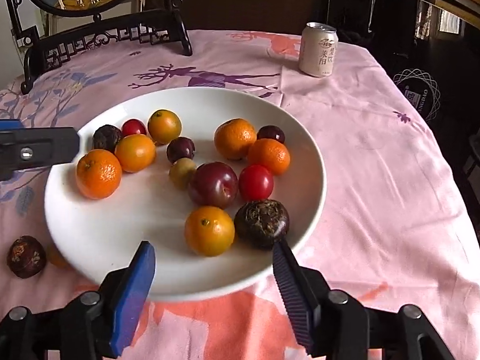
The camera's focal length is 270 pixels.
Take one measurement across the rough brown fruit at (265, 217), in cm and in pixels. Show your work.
Actual size ~ 3.9 cm
Edge pixels: (244, 241), (280, 203)
Size in pixels = sqrt((280 - 244)**2 + (241 - 203)**2) = 52 px
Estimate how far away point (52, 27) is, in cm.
113.3
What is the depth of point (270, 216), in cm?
18.4
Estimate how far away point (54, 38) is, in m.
0.446
